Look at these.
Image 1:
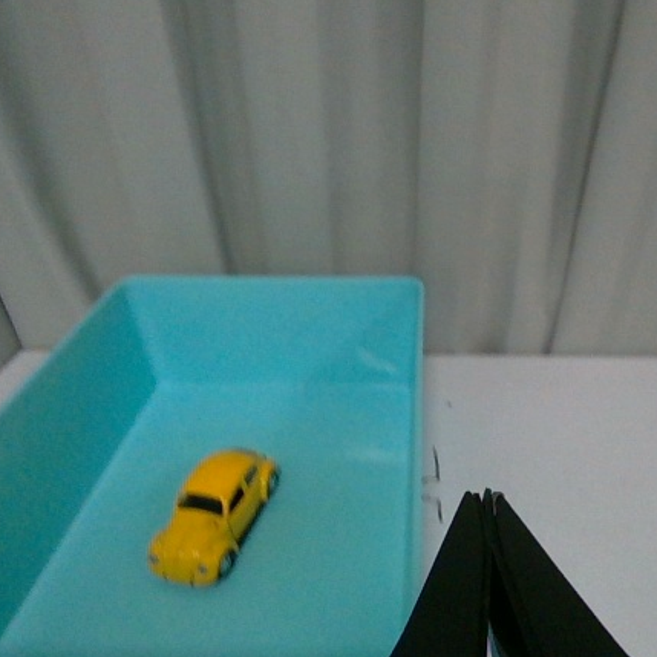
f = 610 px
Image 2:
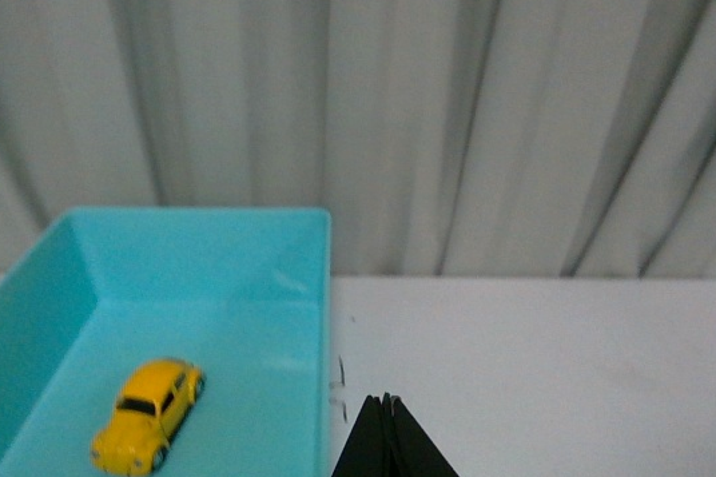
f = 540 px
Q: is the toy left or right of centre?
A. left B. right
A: A.
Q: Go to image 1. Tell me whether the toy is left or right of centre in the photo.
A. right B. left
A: B.
